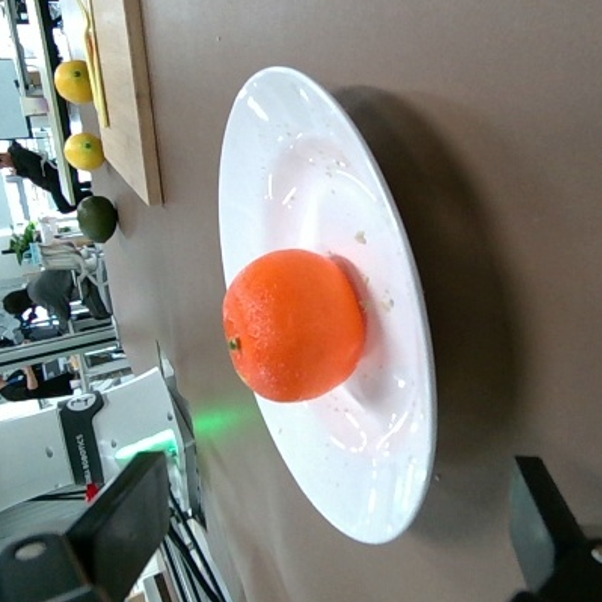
(1) wrist camera: gripper needs up or down to point at the white plate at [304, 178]? Answer in a sentence.
Solution: For the jaws to point directly at the white plate, the camera frame direction is up.
(2) Shift needed to aim at the orange, excluding any forward motion in metres? Roughly is fine. Answer in a sentence.
Solution: For the TCP to aim directly at the orange, the required in-plane correction is 0.03 meters to the left and 0.02 meters up.
(3) The white plate: how far in front of the fingers, along the direction the hand points in metres? Roughly is fine. Answer in a sentence.
Solution: The forward distance from the fingertips along the gripper's axis to the white plate is 0.15 meters.
(4) Relative to the gripper, how far over to the left or right is the white plate in metres? Roughly is fine. Answer in a sentence.
Solution: Seen from the wrist camera, the white plate is offset from the fingertips by 0.03 meters to the left.
